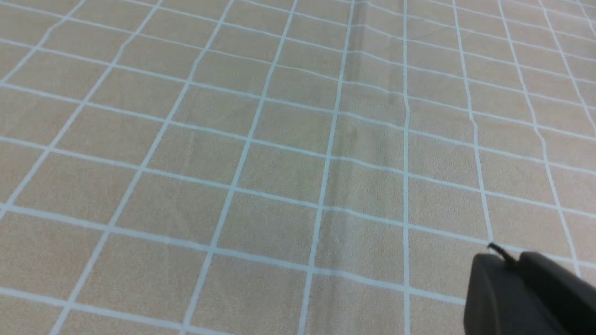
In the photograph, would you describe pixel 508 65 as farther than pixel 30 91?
Yes

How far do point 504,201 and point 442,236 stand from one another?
5.6cm

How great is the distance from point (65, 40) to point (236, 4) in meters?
0.132

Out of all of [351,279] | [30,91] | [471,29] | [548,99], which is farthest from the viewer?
[471,29]

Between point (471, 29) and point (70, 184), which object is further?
point (471, 29)

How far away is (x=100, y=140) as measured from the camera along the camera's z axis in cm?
27.3

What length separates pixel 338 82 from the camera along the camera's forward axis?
34.9 cm

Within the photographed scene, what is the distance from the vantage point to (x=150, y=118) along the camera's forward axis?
0.956 ft

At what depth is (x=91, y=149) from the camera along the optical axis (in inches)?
10.54

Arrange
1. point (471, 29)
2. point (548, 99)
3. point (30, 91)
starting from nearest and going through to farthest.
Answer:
point (30, 91)
point (548, 99)
point (471, 29)

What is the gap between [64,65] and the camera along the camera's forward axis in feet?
1.019

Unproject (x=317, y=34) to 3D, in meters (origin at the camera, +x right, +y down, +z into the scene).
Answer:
(0.016, -0.104, 0.388)

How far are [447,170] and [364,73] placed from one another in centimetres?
10.1

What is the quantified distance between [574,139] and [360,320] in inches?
9.10

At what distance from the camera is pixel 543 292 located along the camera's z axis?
96 mm

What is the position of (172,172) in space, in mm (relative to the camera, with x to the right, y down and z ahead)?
(-66, 3, 266)

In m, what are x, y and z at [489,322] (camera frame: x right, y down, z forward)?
(0.039, 0.031, 0.099)

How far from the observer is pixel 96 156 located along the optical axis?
0.869 feet

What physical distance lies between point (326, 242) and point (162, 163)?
0.316 ft

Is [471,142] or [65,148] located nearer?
[65,148]

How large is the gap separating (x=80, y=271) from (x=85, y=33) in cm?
18.3

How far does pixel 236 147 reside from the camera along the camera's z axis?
287mm

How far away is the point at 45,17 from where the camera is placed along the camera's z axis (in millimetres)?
340
